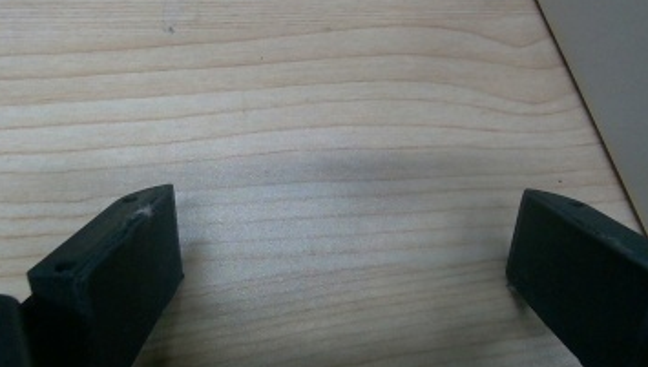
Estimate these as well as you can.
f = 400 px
[request] Checking: how far is pixel [99, 329] from pixel [334, 243]?
A: 7.2 cm B: 33.6 cm C: 15.6 cm
[reply] A
[request] What's the z-distance of pixel [99, 329] from the camera?
A: 6.2 cm B: 4.1 cm
[reply] A
[request] What distance is pixel [334, 243] from the camera at?
A: 6.9 cm B: 12.2 cm C: 21.6 cm
[reply] B
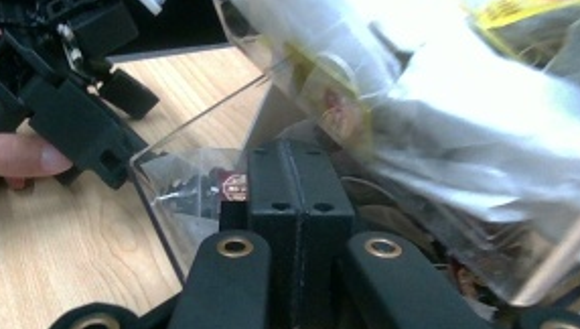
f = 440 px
[request] Checking: how far is pixel [418, 120] from pixel [374, 51]?
[reply] 1.7 cm
[request] What's the z-distance of pixel [132, 94] from the camera?
A: 12.1 cm B: 46.5 cm C: 29.7 cm D: 19.0 cm
[reply] C
[request] What distance is pixel [418, 120] from the camera at?
A: 3.7 cm B: 2.4 cm C: 5.8 cm D: 8.9 cm
[reply] D
